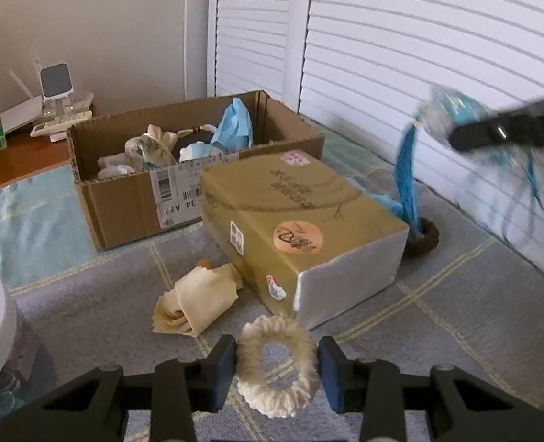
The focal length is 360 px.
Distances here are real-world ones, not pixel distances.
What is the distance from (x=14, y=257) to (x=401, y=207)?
0.339 meters

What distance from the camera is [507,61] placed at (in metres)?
0.274

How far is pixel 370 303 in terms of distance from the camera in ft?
0.806

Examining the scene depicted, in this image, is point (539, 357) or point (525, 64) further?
point (525, 64)

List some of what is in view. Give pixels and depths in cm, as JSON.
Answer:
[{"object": "cream knitted scrunchie", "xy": [278, 369], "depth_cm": 19.9}, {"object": "dark brown scrunchie", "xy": [424, 237], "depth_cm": 28.3}, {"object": "gold tissue box", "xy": [306, 235], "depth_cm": 21.0}, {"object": "open cardboard box", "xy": [129, 196], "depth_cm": 25.9}, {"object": "cream cloth", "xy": [196, 304], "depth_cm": 20.8}]

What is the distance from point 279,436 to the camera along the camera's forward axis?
166 mm

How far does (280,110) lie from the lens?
382 mm

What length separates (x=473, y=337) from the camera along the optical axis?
0.221 metres

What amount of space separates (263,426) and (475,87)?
1.221 ft

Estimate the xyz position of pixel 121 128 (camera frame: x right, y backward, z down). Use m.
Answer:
(-0.160, -0.349, -0.102)

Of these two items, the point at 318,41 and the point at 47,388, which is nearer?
the point at 47,388

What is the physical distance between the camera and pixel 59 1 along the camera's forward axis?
0.642m

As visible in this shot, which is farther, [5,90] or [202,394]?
[5,90]

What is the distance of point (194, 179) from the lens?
281 mm

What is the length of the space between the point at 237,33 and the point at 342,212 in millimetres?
709

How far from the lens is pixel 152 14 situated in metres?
0.801

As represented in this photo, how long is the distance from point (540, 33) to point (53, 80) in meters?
0.788

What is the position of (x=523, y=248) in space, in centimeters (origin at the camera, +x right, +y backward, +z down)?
(27.2, -31.5, 2.2)
